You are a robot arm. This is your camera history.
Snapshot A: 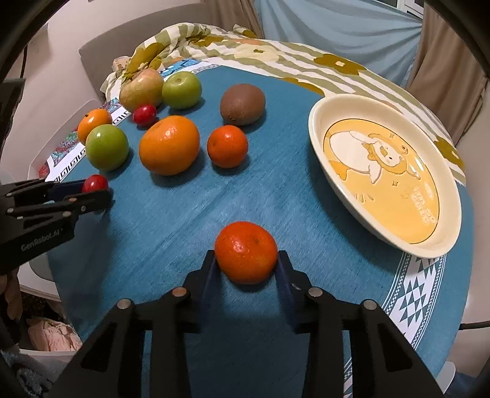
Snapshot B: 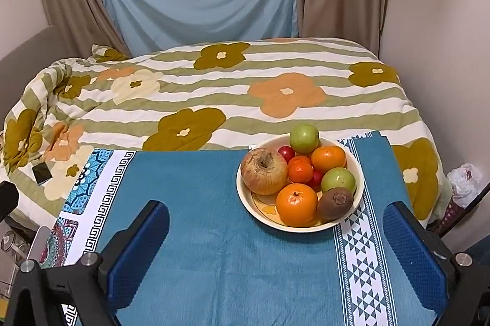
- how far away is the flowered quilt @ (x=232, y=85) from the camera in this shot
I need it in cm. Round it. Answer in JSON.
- {"estimate_cm": 102}
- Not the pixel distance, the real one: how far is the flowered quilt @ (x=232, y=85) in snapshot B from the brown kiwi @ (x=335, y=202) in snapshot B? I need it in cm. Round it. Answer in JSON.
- {"estimate_cm": 81}
